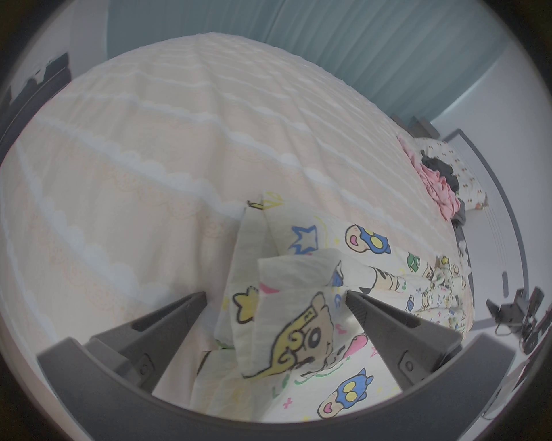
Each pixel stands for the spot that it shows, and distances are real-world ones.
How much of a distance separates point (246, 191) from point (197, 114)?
113 mm

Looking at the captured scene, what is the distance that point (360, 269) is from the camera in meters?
0.088

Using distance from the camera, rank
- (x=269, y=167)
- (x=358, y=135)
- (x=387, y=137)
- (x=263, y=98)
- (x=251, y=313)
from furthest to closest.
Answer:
(x=387, y=137) → (x=358, y=135) → (x=263, y=98) → (x=269, y=167) → (x=251, y=313)

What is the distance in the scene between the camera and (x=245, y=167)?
12.7 centimetres

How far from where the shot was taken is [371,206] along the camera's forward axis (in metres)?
0.180

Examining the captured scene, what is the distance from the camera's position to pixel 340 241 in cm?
12.0

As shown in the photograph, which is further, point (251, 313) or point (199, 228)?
point (199, 228)

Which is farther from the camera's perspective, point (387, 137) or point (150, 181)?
point (387, 137)

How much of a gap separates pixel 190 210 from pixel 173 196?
0.055ft

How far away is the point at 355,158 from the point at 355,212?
0.383 feet

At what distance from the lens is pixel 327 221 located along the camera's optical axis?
11.7 centimetres

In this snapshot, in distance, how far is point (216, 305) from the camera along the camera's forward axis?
0.080 meters

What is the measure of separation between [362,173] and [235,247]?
0.216 meters

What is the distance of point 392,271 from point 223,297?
0.154 metres

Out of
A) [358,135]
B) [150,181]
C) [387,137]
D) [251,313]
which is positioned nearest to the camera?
[251,313]

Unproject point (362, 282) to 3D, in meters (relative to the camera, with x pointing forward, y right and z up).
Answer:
(0.086, 0.058, -0.041)

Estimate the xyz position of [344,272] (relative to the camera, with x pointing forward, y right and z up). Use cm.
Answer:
(8.4, 4.2, -3.2)

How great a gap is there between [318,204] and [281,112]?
0.156 metres

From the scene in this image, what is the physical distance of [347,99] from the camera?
430 mm

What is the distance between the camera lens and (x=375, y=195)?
19.5 centimetres

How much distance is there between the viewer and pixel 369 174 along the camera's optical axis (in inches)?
8.38

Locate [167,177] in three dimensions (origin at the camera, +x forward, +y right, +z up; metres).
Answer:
(0.097, -0.083, 0.033)

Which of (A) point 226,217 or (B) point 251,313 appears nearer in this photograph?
(B) point 251,313
